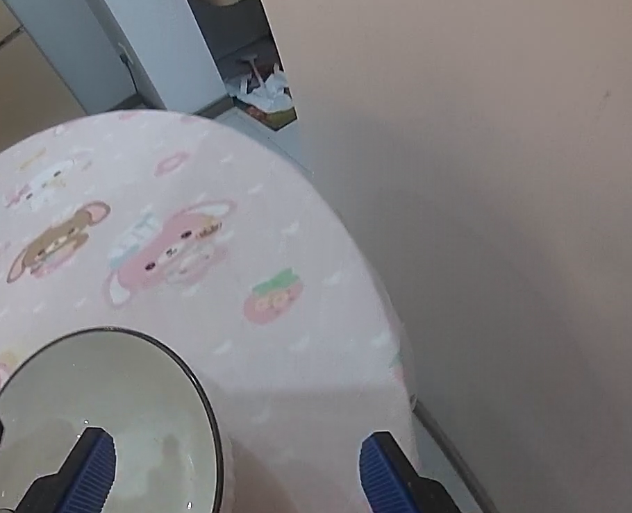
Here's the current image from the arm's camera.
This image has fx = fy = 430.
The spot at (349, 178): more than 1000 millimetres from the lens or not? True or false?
false
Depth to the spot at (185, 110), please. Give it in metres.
1.49 metres, roughly.
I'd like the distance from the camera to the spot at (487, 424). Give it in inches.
Maybe 20 inches.
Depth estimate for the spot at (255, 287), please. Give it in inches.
Maybe 9 inches.
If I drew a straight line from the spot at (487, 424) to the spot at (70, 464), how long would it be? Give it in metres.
approx 0.55 metres
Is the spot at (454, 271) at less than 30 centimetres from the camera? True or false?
false
